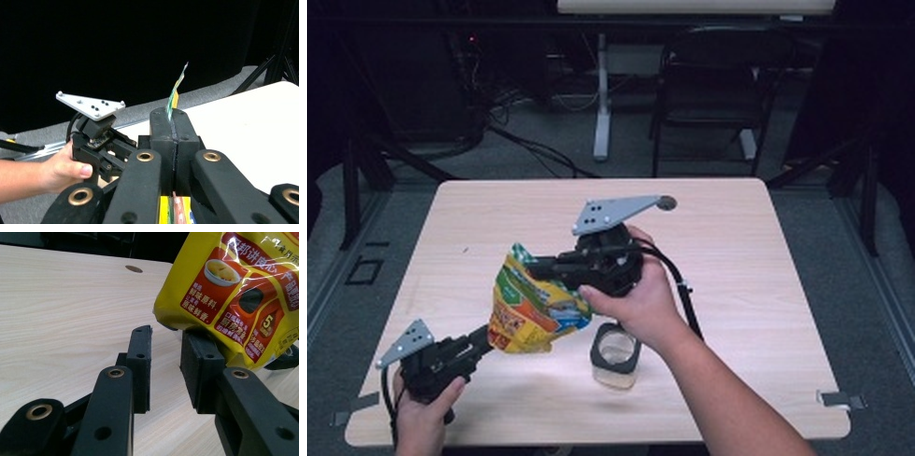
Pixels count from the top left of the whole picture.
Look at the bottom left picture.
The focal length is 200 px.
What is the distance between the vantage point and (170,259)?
1.571 m

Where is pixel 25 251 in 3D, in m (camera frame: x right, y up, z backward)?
(-0.257, 0.193, -0.423)

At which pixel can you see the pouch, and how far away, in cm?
[254, 283], 9.2 cm

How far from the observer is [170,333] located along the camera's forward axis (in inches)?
13.46

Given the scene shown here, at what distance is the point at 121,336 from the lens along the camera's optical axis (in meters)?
0.291

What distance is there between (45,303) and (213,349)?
28.3 centimetres

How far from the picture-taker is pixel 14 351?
212mm

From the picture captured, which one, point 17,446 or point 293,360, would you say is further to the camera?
point 293,360

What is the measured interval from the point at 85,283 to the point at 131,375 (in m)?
0.361

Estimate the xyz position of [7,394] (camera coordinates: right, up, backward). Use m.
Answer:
(-0.121, -0.043, -0.174)

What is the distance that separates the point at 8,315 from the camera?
252mm

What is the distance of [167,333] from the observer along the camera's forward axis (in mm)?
339

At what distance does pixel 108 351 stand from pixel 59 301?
0.125 m

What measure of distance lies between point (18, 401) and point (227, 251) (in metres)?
0.190

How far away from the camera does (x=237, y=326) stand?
94 millimetres

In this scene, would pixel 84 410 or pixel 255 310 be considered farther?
pixel 255 310

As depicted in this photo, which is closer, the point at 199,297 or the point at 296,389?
the point at 199,297

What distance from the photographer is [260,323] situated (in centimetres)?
9.8
